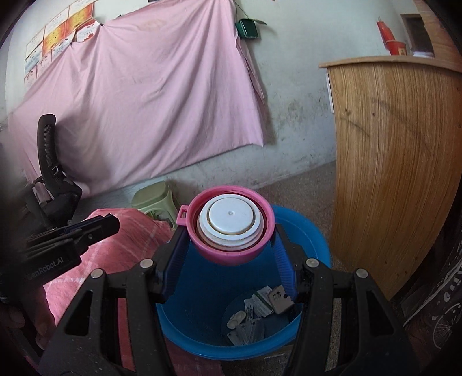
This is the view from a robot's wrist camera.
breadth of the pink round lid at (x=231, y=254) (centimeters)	6
